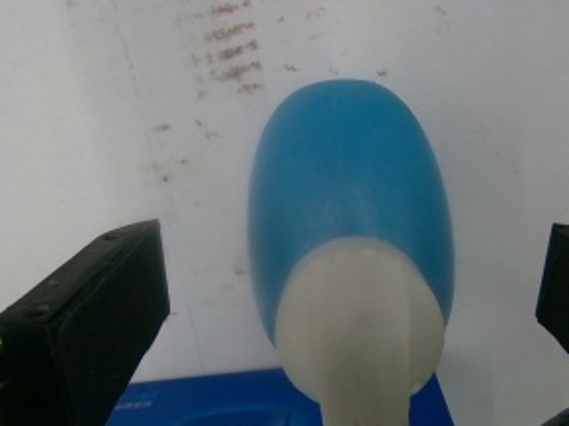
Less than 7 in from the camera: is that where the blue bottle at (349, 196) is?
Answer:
Yes.
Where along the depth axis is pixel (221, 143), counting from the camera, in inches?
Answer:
I'd say 10.4 in.
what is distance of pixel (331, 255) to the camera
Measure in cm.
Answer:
I'd estimate 8.4 cm.
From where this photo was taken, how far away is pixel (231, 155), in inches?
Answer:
Close to 10.4 in.
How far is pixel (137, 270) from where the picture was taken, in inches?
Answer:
That's 3.4 in.
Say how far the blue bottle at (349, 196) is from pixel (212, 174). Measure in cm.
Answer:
It's about 18.8 cm.
